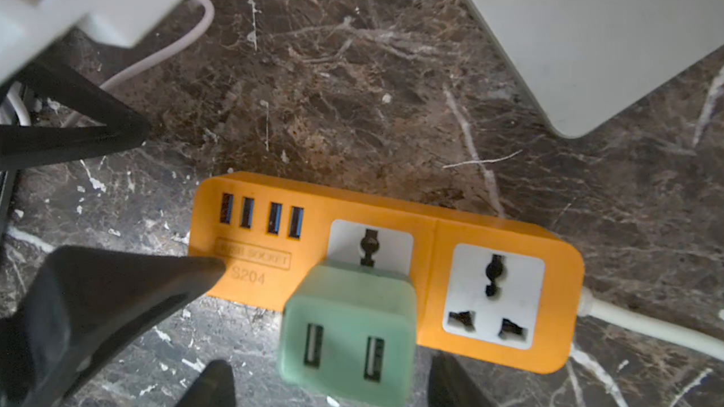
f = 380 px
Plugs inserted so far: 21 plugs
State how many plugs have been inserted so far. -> 21 plugs have been inserted so far.
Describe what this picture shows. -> An orange power strip with a pale green plug-in adapter lies on a dark marbled surface, with black gripper fingers at the edge of the view and part of a flat grey object at the top right.
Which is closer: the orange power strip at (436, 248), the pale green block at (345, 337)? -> the pale green block
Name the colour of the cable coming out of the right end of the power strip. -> White
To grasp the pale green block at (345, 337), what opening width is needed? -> 4.0 centimetres
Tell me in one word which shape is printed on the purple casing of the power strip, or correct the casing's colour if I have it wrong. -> Orange
